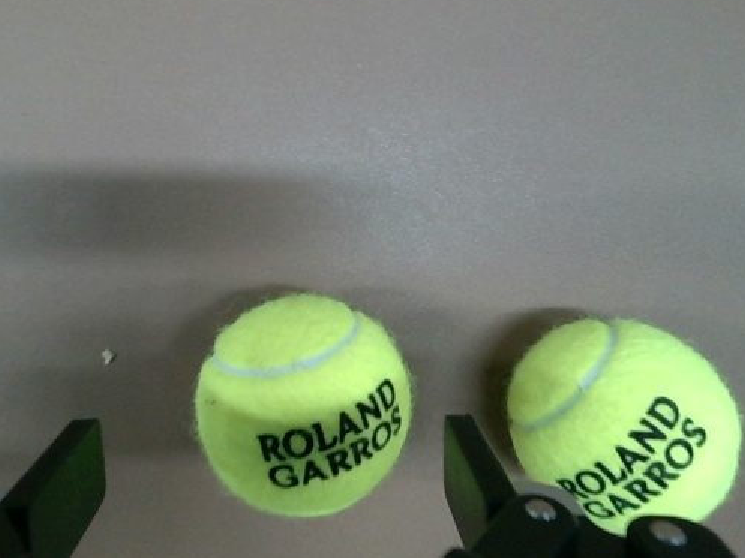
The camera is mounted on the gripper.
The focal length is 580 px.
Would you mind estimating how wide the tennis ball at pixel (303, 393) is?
Just about 6.5 cm.
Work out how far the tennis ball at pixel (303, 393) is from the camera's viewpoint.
Approximately 16.2 cm.
